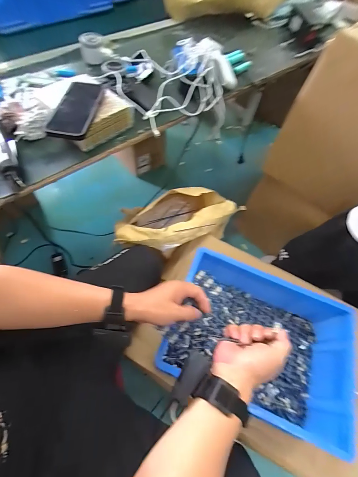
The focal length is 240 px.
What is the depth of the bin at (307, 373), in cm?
58.8
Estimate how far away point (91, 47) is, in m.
0.66
